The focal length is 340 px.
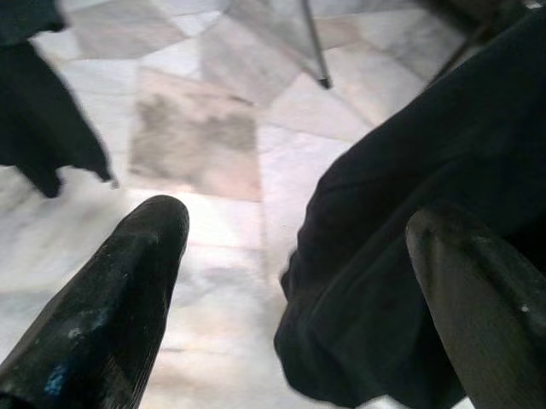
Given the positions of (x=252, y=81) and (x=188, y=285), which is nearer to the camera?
(x=188, y=285)

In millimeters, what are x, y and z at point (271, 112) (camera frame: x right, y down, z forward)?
(-3, -242, 878)

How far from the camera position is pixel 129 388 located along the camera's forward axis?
0.065m

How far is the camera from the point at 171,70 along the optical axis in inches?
35.63

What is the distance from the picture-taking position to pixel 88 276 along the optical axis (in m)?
0.062

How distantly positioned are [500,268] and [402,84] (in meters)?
0.996

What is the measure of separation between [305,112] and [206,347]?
1.976 feet

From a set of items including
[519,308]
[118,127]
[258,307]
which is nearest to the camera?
[519,308]

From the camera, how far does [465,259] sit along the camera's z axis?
73 millimetres

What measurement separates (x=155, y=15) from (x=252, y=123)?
46.3cm

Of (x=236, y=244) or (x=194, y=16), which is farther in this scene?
(x=194, y=16)

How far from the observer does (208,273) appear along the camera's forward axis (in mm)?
711

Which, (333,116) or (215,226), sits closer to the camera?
(215,226)

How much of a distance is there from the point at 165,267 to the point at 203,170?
0.746 meters

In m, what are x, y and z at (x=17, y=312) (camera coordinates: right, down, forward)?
(-0.488, 0.201, 0.652)

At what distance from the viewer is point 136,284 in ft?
0.209

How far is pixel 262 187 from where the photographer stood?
0.800m

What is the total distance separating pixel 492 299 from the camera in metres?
0.066

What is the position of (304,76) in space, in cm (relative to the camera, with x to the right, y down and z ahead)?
(8.6, -35.7, 93.2)

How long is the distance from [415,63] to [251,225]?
683 millimetres

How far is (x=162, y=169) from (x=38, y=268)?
12.71 inches

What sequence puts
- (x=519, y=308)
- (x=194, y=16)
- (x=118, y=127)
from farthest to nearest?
(x=194, y=16) > (x=118, y=127) > (x=519, y=308)

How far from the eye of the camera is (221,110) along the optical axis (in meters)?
0.868
